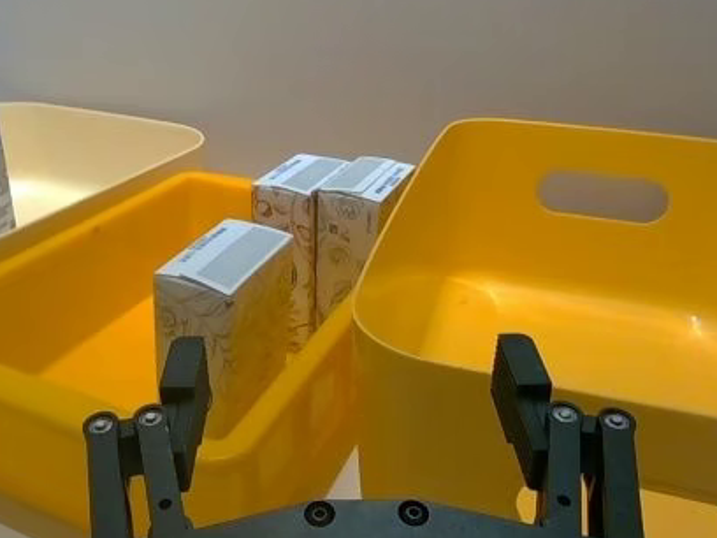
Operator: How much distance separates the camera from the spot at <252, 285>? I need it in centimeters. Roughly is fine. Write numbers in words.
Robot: twenty-seven centimetres
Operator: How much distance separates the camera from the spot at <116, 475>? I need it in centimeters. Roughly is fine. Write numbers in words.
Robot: fourteen centimetres
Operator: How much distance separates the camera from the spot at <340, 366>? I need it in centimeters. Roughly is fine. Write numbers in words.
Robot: thirty centimetres
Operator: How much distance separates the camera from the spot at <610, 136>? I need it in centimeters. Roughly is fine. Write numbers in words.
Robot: forty-four centimetres
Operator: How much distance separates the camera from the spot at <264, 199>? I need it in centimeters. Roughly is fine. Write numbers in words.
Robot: thirty-six centimetres
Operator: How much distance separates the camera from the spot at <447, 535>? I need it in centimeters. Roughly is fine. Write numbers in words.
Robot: twelve centimetres
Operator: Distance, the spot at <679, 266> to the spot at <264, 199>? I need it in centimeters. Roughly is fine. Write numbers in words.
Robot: twenty-seven centimetres
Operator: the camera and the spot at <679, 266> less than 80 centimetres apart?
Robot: yep
